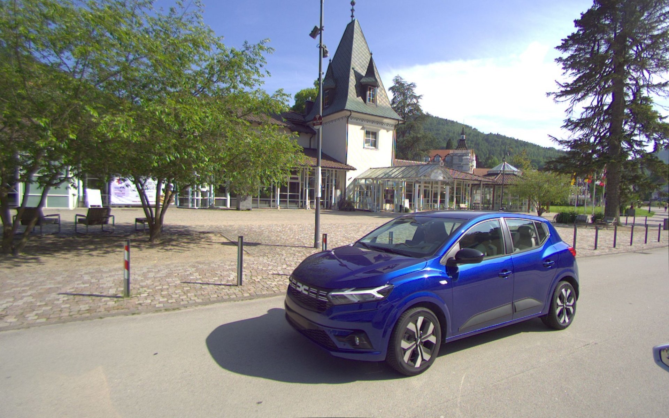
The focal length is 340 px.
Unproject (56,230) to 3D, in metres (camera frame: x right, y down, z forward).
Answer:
(-8.46, 0.54, 10.35)

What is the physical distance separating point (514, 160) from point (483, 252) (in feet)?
194

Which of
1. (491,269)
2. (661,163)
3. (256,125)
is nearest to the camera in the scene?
(491,269)

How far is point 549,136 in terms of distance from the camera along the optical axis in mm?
25928

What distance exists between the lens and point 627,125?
86.5 ft

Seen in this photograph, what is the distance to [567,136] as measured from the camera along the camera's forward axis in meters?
26.9

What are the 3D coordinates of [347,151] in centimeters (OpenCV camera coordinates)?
(84, -492, 2898)

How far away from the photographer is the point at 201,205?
2303 centimetres

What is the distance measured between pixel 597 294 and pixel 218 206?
2122 cm

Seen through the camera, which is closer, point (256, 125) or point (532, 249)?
point (532, 249)

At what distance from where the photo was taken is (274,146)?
401 inches

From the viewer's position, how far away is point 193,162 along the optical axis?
362 inches

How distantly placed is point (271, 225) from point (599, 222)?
23.8 m

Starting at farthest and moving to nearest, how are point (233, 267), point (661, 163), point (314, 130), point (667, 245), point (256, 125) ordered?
point (661, 163)
point (667, 245)
point (314, 130)
point (256, 125)
point (233, 267)

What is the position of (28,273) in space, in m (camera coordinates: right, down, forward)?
(-5.44, 1.05, 6.04)

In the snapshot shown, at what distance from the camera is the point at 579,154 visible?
28.3m

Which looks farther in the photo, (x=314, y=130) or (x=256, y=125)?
(x=314, y=130)

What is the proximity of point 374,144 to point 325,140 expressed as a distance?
175 inches

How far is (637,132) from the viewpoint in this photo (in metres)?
21.6

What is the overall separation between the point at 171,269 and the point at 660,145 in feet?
96.4

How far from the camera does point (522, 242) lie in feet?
13.8

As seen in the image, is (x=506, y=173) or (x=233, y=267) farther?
(x=506, y=173)

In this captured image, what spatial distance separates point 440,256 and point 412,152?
176 feet
